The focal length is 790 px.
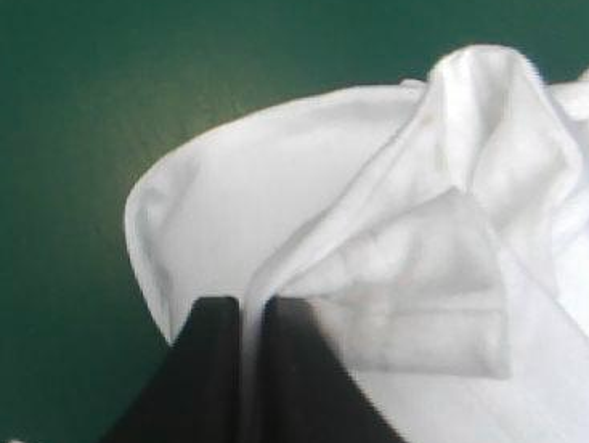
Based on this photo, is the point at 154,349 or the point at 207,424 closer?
the point at 207,424

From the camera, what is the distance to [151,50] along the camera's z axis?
285 mm

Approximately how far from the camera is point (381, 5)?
0.878 ft

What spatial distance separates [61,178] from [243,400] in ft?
0.620

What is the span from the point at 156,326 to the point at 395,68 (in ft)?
0.378

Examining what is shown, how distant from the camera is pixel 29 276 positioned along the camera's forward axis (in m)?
0.275

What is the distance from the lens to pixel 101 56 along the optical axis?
0.950 feet

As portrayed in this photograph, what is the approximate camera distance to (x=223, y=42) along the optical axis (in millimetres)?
279

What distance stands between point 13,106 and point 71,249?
0.209 feet

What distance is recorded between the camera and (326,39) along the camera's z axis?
0.269m

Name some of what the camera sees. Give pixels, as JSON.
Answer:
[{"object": "T-shirt", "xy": [437, 201]}]

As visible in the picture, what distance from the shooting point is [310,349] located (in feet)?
0.337

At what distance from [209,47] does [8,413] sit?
142mm

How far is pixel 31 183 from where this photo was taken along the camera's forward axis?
0.931ft

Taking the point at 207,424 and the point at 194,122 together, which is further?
the point at 194,122

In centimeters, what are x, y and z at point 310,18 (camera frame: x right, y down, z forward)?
(0.6, -7.1, 27.3)

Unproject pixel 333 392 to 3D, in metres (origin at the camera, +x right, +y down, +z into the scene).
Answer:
(0.004, 0.019, 0.093)
